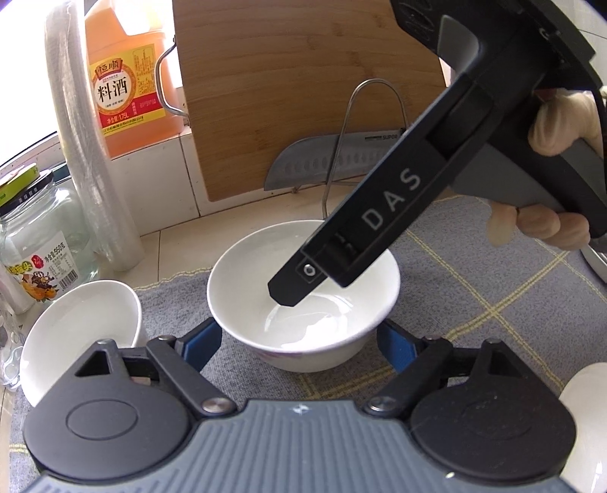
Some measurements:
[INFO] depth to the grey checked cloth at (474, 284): 20.9 cm.
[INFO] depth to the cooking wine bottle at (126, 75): 21.9 cm.
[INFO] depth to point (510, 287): 20.0 cm.
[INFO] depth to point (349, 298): 18.2 cm.
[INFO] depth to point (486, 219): 28.6 cm.
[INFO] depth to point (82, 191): 21.0 cm.
